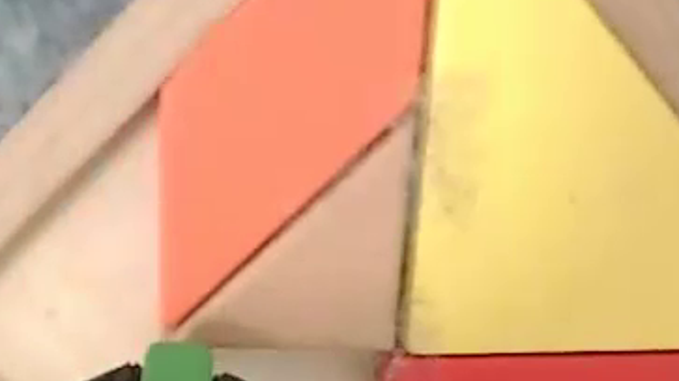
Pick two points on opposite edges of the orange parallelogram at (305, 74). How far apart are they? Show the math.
Physical size ≈ 2.6 cm
Edges: (238, 7), (372, 142)
Apparent size = √((372 − 238)² + (142 − 7)²) = 190 px
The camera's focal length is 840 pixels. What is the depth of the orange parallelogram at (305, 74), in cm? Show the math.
Distance from the camera = focal length × physical size ÷ apparent size = 840 × 2.6 ÷ 190 = 11.5 cm
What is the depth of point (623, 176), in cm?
11.8
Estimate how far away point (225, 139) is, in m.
0.115
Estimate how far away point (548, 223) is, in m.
0.120
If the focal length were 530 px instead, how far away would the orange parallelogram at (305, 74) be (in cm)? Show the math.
Distance from the camera = focal length × physical size ÷ apparent size = 530 × 2.6 ÷ 190 = 7.3 cm
